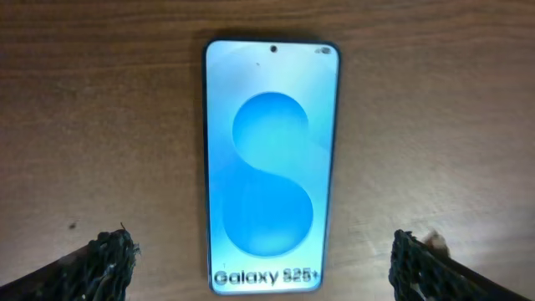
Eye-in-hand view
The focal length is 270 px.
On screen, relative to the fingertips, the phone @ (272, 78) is higher.
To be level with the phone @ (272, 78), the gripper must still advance 3.3 inches.
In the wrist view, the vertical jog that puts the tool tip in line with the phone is 1.7 inches up.
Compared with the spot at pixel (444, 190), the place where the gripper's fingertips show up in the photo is lower.
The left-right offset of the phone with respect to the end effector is 0.1 inches right.
